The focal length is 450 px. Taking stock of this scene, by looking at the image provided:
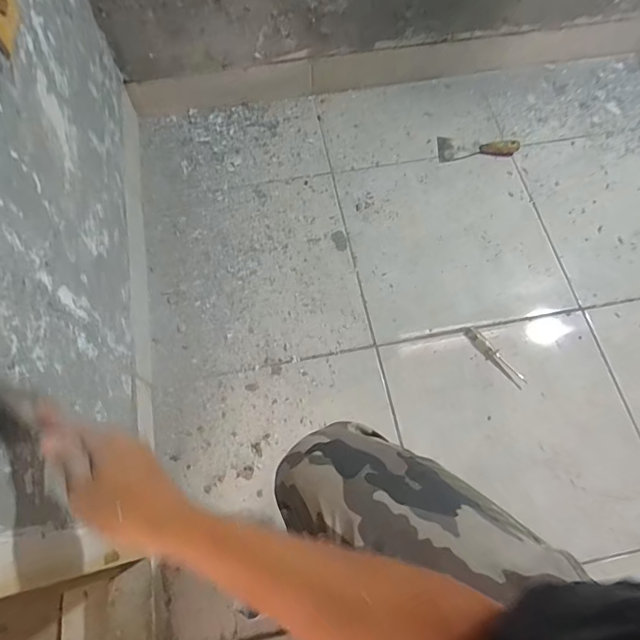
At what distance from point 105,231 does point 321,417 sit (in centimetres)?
45.9

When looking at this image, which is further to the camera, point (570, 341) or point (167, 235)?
point (167, 235)

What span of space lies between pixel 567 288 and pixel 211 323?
2.253 ft

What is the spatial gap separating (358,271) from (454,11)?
0.568 meters

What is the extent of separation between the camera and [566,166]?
945 mm

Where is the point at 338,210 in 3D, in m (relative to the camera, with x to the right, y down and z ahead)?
(0.038, -0.228, 0.924)

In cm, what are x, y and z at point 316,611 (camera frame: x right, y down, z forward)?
(-0.3, 20.5, 31.3)

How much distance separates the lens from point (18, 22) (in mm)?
507

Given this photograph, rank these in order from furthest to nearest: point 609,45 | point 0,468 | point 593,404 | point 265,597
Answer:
point 609,45, point 593,404, point 0,468, point 265,597

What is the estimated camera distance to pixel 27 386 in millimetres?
419

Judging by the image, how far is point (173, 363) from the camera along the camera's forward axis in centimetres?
80.4

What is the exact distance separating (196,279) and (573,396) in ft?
2.365

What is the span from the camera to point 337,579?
1.037 ft

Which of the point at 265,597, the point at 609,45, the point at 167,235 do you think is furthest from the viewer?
the point at 609,45

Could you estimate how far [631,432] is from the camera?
76.2 cm

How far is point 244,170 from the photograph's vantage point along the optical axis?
3.139ft

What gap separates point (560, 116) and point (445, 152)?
287mm

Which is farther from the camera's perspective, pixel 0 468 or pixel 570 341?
pixel 570 341

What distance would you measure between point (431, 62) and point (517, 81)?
0.209m

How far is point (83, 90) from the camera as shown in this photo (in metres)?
0.687

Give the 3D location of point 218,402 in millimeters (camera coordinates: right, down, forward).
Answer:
(-177, 143, 777)

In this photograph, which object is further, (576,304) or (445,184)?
(445,184)

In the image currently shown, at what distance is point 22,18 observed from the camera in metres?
0.516
